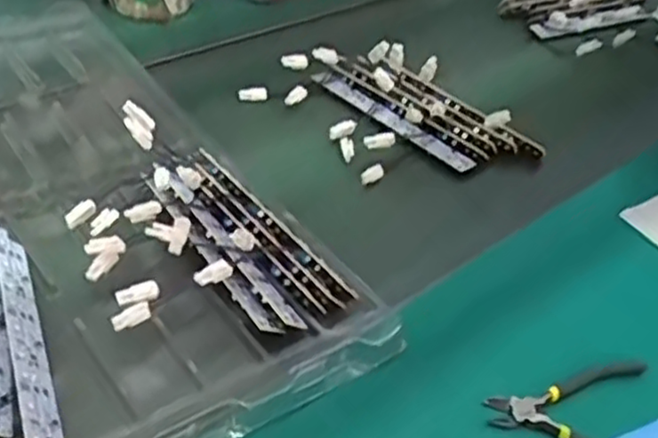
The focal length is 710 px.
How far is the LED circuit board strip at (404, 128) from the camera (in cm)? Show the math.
Edges: (316, 73), (471, 169)
Actual size ≈ 17.2 cm
Apparent size = √((471 − 316)² + (169 − 73)²) = 182 px
Distance = focal length × actual size / apparent size = 710 × 17.2 / 182 = 67.1 cm
